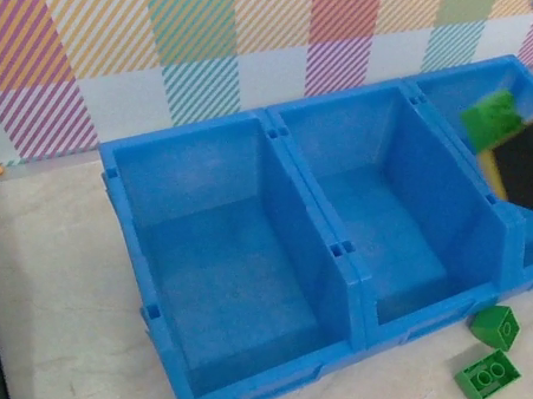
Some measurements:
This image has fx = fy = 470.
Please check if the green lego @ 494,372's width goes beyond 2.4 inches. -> no
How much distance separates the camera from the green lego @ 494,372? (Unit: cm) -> Roughly 43.1 centimeters from the viewpoint.
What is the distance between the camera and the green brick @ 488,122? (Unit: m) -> The green brick @ 488,122 sits about 0.311 meters away.
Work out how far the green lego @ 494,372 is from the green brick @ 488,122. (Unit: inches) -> Roughly 9.3 inches in a straight line.
